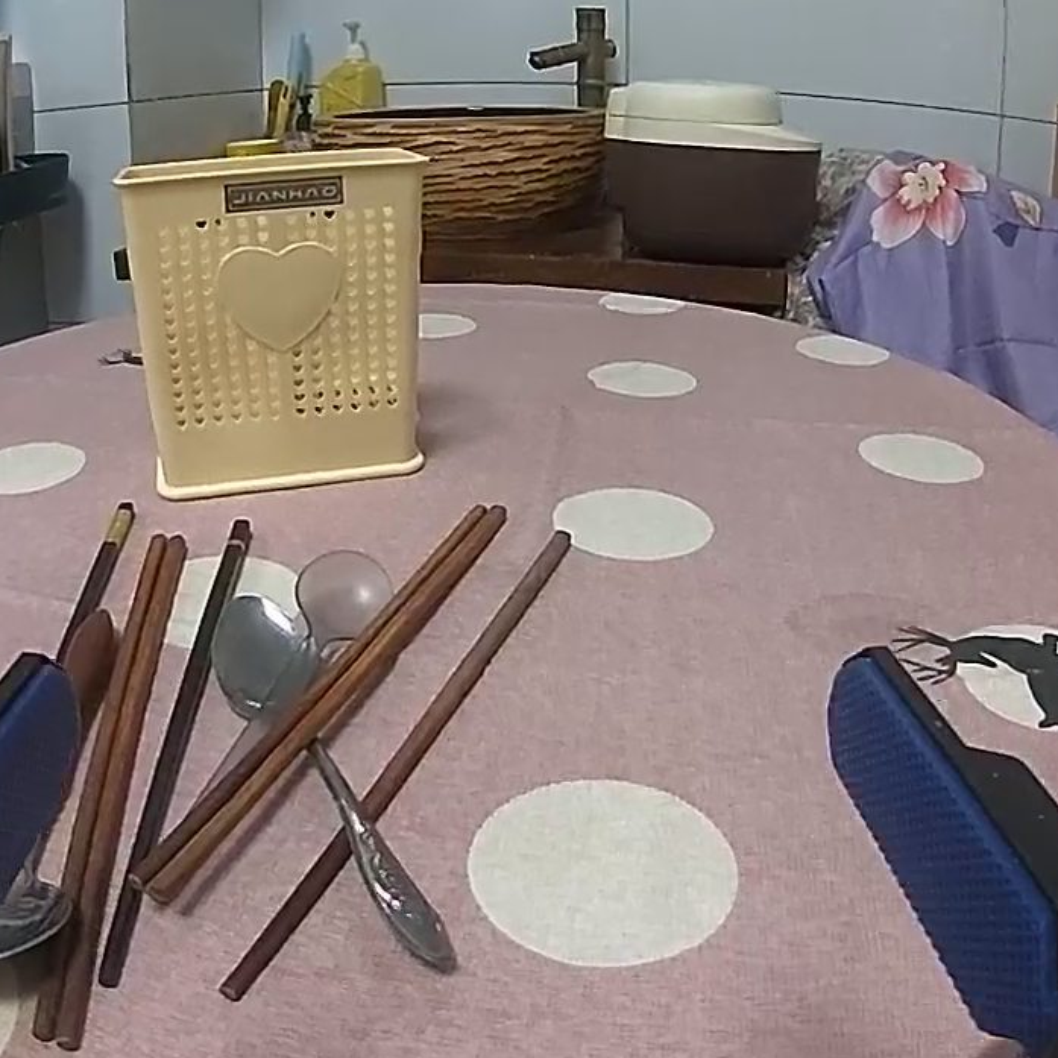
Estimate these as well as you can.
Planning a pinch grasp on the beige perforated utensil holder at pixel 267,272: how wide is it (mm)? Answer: approximately 130 mm
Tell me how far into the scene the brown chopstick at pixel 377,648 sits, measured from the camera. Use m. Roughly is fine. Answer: approximately 0.31 m
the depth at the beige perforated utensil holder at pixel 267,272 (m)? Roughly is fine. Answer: approximately 0.41 m
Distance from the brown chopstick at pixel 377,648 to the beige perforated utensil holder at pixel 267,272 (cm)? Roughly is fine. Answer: approximately 18 cm
